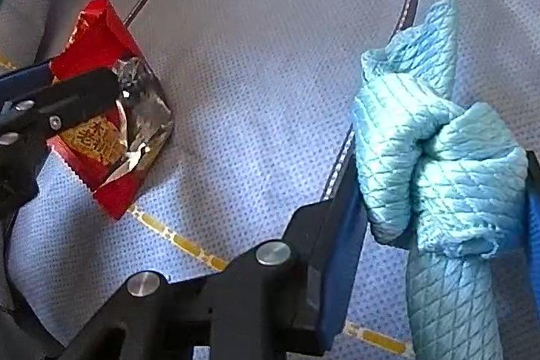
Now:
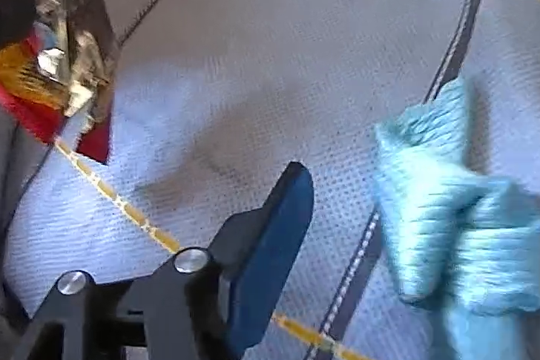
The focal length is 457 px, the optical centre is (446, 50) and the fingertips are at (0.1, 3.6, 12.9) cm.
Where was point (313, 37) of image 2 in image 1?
[275, 29]
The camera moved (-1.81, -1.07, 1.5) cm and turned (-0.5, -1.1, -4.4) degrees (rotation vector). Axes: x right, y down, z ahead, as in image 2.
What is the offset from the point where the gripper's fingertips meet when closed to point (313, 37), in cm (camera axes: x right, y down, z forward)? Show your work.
Match in image 1: (275, 29)
Lens distortion: too large to triangulate
Depth by eye ≈ 18.4 cm
Right of the camera ≈ -5.5 cm
Down from the camera ≈ -0.6 cm
Offset = (right, down, depth) − fingertips = (-5.5, -0.6, 18.4) − (0.1, 3.6, 12.9) = (-5.6, -4.2, 5.5) cm
Would the fingertips close on that exact spot? no
